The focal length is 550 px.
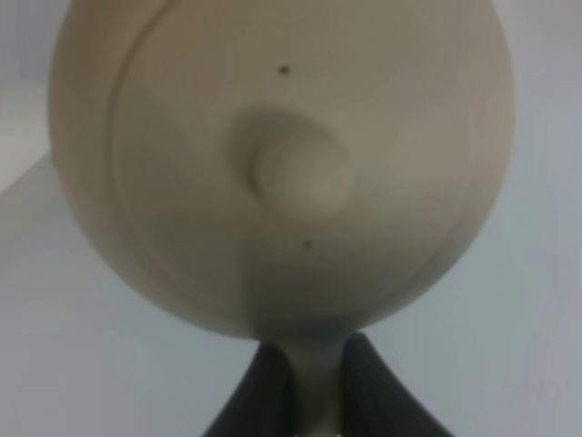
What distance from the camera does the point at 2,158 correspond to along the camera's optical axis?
0.201 m

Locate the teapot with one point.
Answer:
[283,163]

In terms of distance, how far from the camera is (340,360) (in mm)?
106

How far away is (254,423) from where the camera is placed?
0.083 m

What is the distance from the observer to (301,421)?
107mm

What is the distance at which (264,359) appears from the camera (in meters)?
0.104

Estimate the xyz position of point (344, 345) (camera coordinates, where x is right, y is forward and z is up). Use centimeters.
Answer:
(1.0, 10.9, -2.5)

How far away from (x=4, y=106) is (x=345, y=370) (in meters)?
0.157

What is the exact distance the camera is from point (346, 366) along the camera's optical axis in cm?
10.2

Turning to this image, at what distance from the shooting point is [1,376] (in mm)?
229

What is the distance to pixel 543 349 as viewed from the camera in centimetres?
23.1

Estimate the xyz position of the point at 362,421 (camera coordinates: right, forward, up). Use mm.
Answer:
(11, 88, -32)
